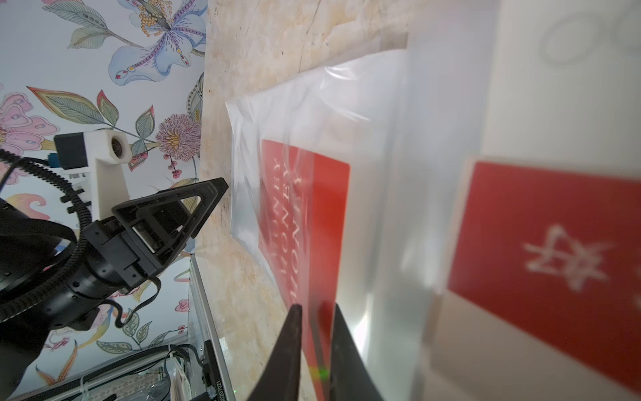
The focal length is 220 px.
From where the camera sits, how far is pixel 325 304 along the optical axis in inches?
4.15

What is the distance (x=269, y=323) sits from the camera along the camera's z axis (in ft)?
0.70

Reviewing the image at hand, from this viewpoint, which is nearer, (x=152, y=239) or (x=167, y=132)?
(x=152, y=239)

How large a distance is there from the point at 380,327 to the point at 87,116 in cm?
51.3

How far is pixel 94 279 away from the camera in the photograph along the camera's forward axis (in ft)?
0.65

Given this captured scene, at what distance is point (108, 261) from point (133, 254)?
19 millimetres

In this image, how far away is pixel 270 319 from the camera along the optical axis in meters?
0.21

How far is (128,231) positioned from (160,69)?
13.12 inches

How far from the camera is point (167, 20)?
37.3cm

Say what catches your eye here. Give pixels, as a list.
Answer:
- blurred red card (555, 264)

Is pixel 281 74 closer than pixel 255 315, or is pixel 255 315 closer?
pixel 281 74

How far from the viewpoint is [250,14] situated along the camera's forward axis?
0.726ft

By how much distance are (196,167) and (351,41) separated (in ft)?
1.51

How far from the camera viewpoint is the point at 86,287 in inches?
7.84

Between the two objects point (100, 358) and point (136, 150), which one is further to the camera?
point (100, 358)

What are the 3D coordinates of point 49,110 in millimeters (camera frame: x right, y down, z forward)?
(-409, -117, 347)

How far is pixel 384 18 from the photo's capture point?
0.10m

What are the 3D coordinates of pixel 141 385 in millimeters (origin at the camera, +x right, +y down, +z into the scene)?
(-455, 478, 594)
